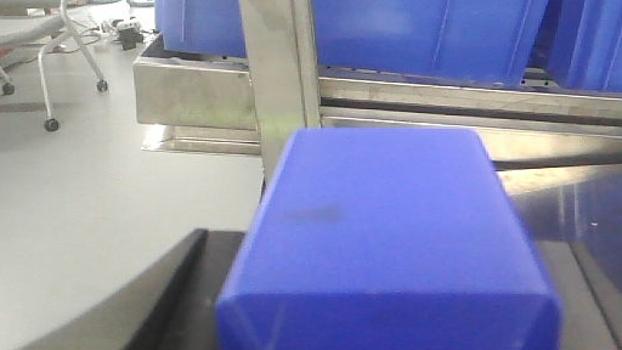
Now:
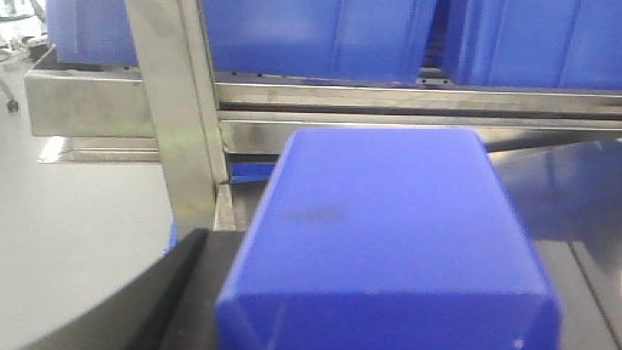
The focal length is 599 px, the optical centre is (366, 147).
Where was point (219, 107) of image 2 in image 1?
[321, 102]
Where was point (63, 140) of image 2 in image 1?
[165, 128]
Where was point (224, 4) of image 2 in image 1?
out of view
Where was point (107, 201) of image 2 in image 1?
[187, 183]
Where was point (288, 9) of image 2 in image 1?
[393, 2]
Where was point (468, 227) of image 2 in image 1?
moved
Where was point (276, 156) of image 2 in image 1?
hidden
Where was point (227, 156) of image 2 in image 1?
hidden
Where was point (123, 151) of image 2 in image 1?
[222, 142]
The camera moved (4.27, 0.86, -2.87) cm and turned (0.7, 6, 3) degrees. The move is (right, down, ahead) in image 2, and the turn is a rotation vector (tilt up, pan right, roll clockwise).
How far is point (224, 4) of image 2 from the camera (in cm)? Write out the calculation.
Match in image 1: out of view, so can't triangulate
Depth by eye ~ 68.6 cm
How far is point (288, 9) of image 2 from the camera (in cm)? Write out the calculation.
Match in image 1: (393, 2)
Lens distortion: small
Without the rotation = (393, 2) rotated by (-0.7, -6, -3) degrees = (323, 10)
Parallax in x = 323 - 288 = 35 px
Pixels from centre = 323 - 366 = -43 px
Depth = (focal length * move right - pixels from centre * move ahead) / parallax = (599 * 4.27 - (-43) * (-2.87)) / 35 = (2557.73 - 123.41) / 35 = 2434.32 / 35 = 69.6 cm
